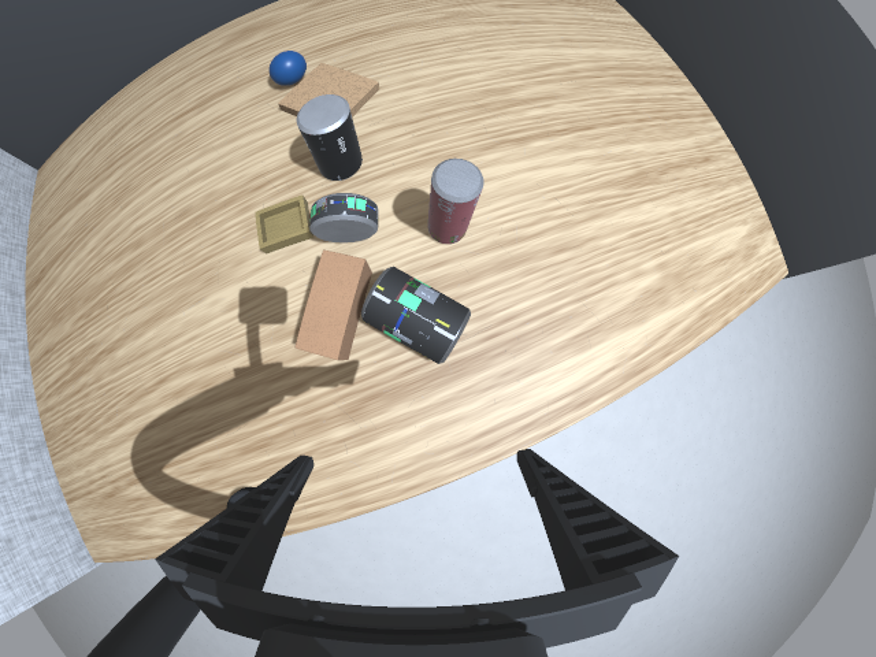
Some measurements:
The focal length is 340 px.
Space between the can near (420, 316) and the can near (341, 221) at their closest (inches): 2.1 inches
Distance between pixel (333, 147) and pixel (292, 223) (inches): 5.0 inches
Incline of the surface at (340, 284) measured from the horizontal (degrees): 0°
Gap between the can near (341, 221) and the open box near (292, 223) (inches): 0.5 inches
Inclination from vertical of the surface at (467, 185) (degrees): 90°
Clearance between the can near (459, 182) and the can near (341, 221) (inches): 2.5 inches
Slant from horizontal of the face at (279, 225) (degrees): 0°
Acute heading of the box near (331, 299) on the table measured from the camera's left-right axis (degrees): 76°
